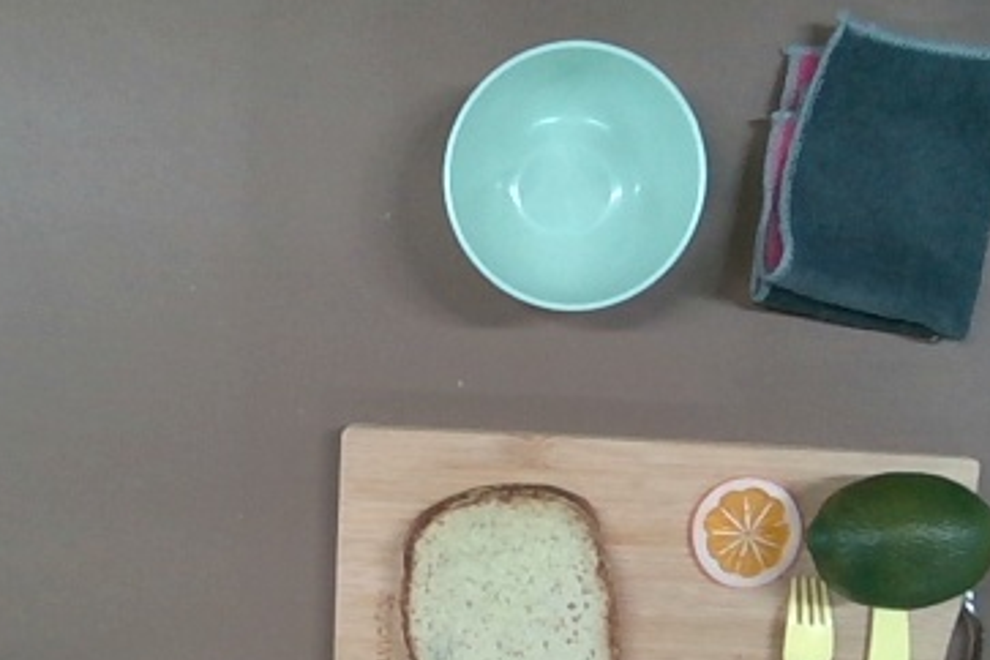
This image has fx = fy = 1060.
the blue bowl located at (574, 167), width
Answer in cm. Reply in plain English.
Somewhere near 11.9 centimeters.

